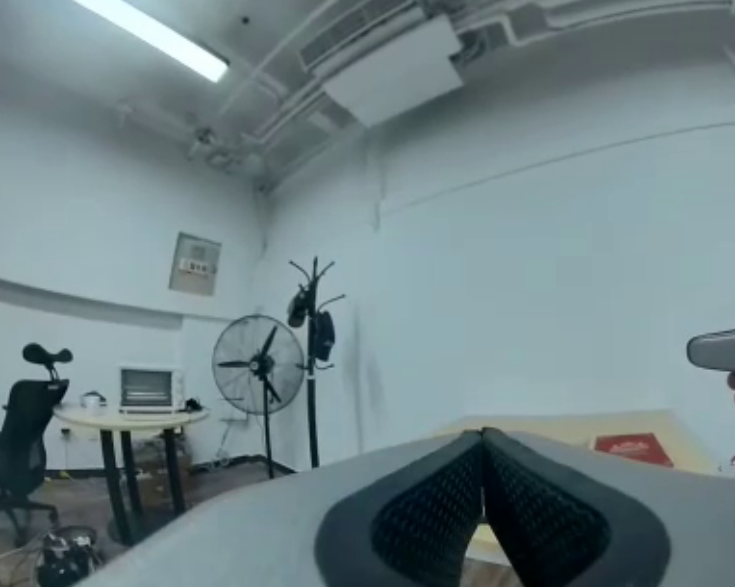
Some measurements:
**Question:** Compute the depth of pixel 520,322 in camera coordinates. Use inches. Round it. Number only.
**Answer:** 51

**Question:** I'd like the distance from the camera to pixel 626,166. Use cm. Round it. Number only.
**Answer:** 97

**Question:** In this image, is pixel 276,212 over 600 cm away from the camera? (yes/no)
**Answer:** No.

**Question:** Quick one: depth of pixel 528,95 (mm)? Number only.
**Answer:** 1430

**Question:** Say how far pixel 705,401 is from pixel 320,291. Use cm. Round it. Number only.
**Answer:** 256

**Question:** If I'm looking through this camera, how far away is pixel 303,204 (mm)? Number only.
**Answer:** 2923

